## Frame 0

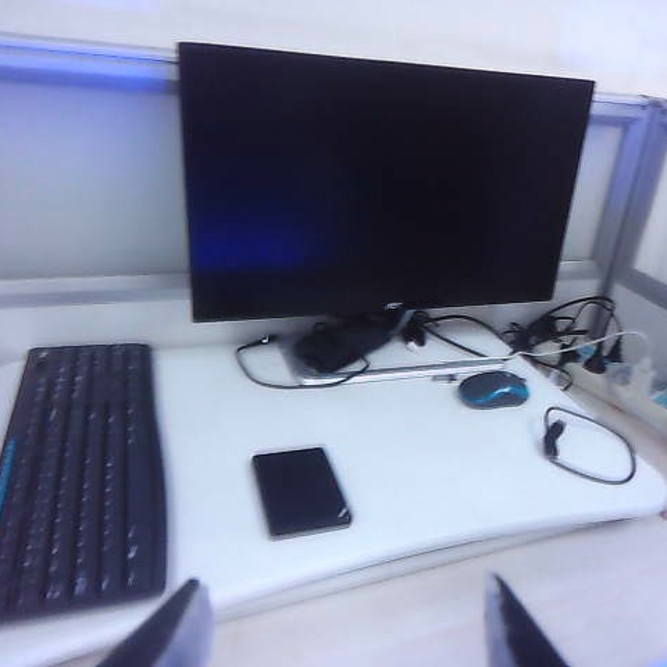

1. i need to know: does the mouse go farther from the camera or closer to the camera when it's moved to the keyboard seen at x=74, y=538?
closer
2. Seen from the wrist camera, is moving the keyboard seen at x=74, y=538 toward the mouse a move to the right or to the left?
right
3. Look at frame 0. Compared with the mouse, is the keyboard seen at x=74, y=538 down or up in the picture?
down
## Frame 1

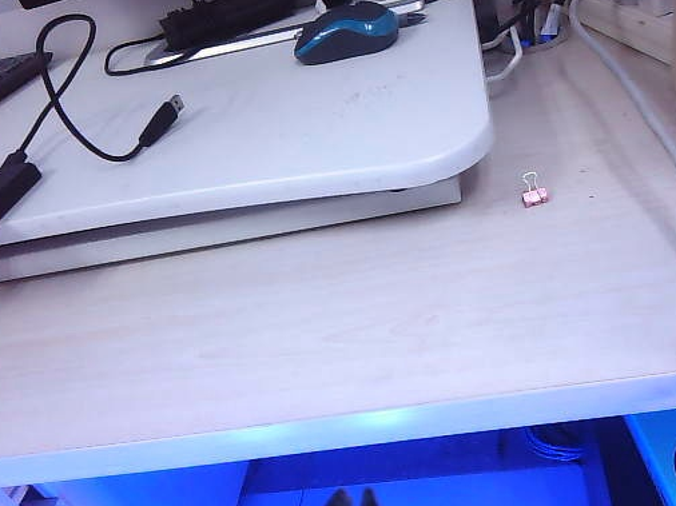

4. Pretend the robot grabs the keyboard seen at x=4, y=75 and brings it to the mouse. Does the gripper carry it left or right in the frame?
right
